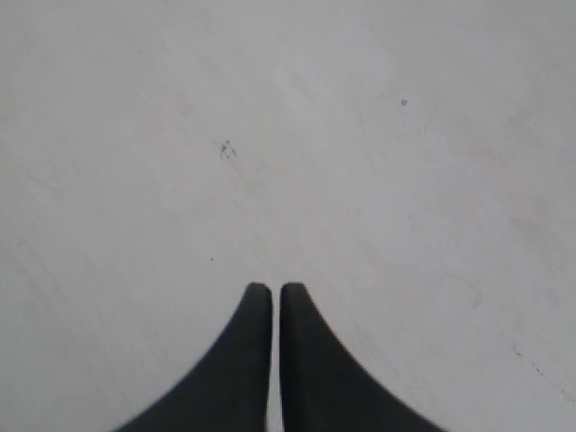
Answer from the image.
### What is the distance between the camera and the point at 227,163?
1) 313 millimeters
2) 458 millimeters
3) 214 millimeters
1

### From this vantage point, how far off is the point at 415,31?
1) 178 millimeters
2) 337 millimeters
2

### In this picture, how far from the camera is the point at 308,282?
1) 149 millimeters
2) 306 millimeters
2

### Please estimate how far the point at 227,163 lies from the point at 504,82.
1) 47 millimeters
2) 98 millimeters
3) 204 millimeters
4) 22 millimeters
3

